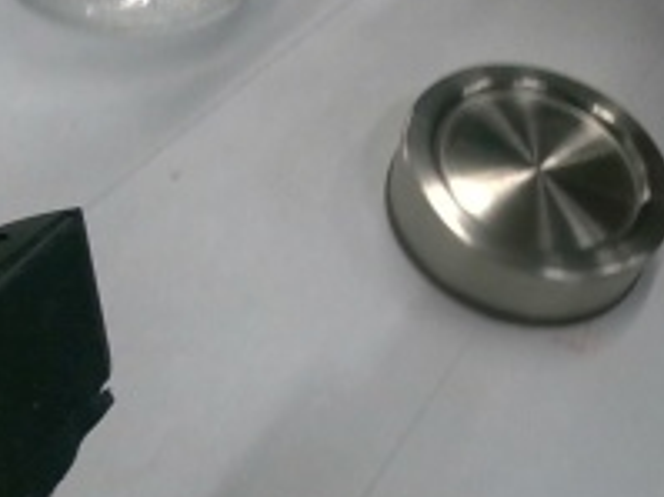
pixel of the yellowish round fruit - no yellowish round fruit visible
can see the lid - yep
